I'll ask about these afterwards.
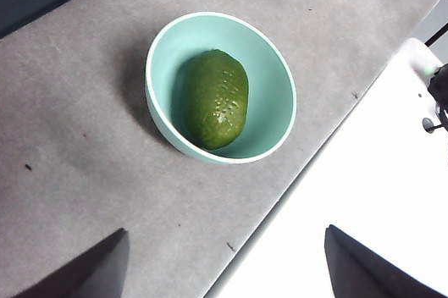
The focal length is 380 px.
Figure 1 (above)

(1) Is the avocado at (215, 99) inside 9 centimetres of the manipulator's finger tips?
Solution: no
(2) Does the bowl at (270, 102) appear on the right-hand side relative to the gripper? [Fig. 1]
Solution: yes
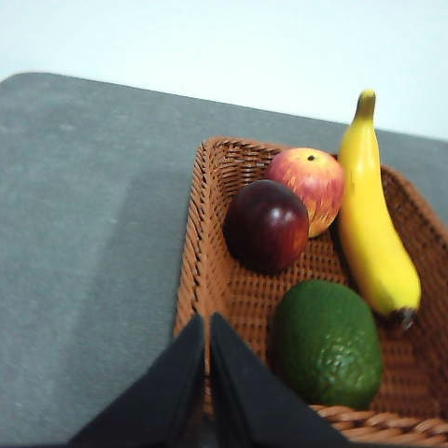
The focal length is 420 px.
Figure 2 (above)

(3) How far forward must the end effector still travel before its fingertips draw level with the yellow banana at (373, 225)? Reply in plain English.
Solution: About 20.6 centimetres.
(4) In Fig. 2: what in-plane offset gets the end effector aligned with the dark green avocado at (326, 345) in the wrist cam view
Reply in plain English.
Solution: Roughly 5.8 centimetres to the right and 5.9 centimetres down.
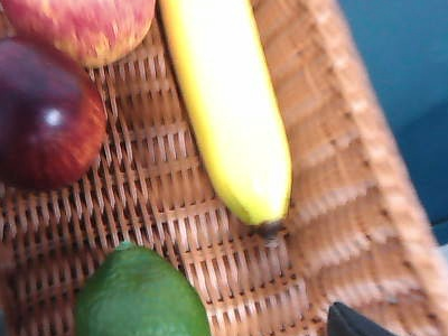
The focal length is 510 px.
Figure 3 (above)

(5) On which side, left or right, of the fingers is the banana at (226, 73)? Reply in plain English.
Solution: Easy: right.
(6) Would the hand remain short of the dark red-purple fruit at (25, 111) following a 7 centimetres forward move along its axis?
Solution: yes
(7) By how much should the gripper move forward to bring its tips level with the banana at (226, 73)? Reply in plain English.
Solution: That'd be 12.1 centimetres.
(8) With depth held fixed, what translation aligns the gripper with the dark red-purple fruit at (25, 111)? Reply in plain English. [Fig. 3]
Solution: Slide 5.4 centimetres to the left and 3.5 centimetres up.
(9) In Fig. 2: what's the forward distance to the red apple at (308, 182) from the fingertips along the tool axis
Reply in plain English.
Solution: That'd be 22.3 centimetres.
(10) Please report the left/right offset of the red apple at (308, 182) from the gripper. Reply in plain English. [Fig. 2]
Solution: Probably 7.9 centimetres to the right.
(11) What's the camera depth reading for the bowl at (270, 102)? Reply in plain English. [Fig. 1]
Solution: Its depth is about 31.9 centimetres.
